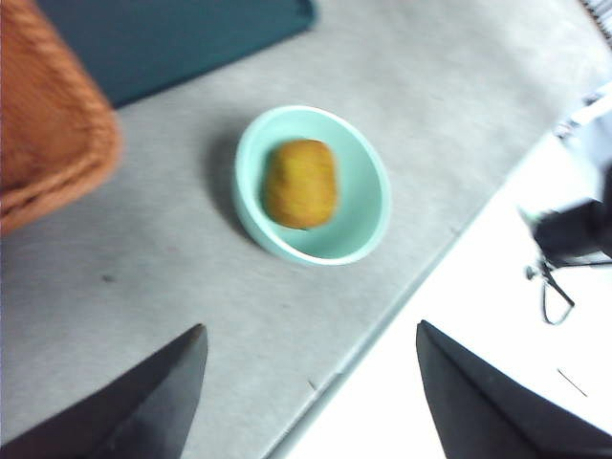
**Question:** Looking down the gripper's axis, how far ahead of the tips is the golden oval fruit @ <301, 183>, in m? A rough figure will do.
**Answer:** 0.20m.

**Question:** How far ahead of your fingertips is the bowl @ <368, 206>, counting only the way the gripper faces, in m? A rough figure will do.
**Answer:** 0.22m.

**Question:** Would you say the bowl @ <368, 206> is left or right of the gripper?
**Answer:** Right.

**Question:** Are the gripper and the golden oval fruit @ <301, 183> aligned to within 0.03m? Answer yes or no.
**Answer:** Yes.

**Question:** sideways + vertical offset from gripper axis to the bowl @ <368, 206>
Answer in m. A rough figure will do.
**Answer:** Right 0.04m and down 0.03m.

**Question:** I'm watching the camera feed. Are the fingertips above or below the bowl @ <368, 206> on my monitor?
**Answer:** Below.

